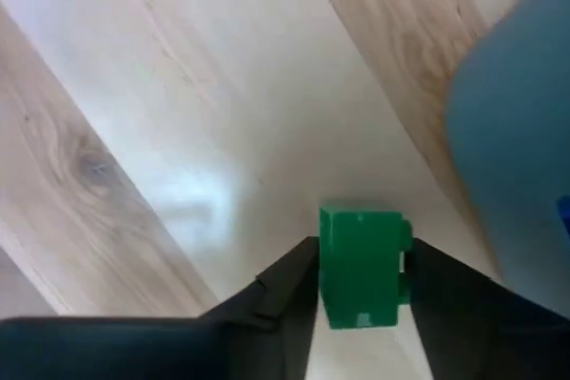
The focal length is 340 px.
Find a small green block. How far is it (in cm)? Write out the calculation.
Position in the image: (365, 235)
Endpoints: (366, 209), (366, 326)
Apparent size = 326 - 209 = 117 px
Real size: about 3.1 cm
Distance = focal length * real size / apparent size = 340 * 3.1 / 117 = 9.0 cm
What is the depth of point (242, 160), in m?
0.11
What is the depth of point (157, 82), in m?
0.11
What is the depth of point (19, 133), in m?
0.10
